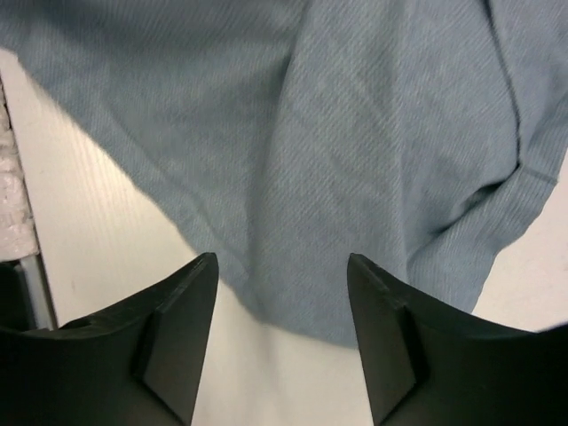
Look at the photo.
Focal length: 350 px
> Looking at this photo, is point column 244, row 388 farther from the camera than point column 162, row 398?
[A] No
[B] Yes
B
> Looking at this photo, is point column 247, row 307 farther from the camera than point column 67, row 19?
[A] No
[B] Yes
B
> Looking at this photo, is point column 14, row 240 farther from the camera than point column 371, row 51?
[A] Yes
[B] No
A
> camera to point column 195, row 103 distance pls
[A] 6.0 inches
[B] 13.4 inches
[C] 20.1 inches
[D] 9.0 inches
D
